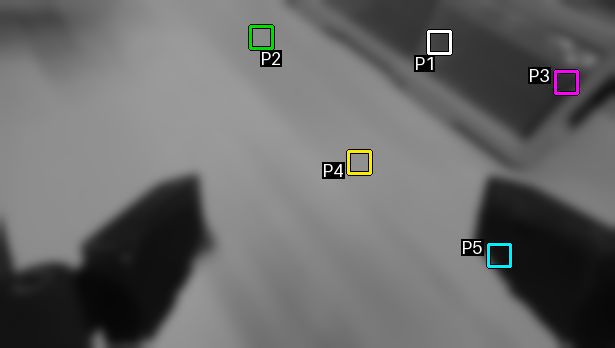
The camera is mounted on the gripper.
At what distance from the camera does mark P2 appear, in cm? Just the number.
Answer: 36.5
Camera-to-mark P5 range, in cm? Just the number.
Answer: 8.1
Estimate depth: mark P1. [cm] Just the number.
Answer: 27.8
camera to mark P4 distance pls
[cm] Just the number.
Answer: 26.5
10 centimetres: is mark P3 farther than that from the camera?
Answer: yep
